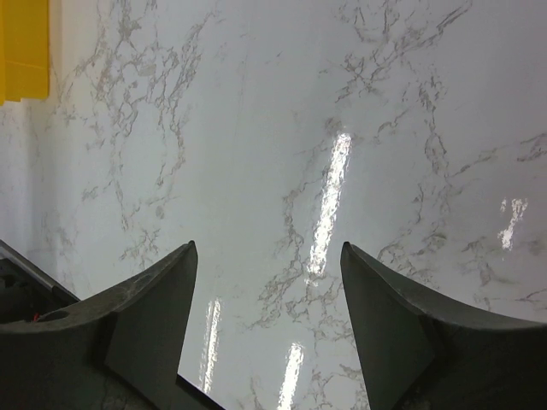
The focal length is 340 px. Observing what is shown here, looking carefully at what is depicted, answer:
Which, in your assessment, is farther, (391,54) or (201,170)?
(201,170)

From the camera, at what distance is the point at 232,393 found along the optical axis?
315 millimetres

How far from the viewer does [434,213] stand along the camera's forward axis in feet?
0.66

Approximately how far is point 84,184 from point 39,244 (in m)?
0.17

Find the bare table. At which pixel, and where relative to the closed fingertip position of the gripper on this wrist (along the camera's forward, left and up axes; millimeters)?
(267, 248), offset (120, 1, -13)

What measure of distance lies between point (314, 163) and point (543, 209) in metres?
0.13

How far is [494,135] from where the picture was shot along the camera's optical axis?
0.589ft

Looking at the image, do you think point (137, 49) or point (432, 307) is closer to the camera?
point (432, 307)

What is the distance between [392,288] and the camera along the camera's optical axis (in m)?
0.09

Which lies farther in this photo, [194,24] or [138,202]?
[138,202]

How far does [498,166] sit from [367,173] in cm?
7.2

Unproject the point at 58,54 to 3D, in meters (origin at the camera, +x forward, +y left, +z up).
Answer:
(0.385, 0.249, 0.177)

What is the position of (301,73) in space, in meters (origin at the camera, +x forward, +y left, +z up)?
(0.233, -0.021, 0.092)

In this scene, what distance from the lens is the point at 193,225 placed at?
309 mm

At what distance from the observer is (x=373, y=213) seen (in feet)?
0.72

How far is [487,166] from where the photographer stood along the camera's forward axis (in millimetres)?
183

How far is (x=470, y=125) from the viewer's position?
18.4cm

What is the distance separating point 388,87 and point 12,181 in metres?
0.55
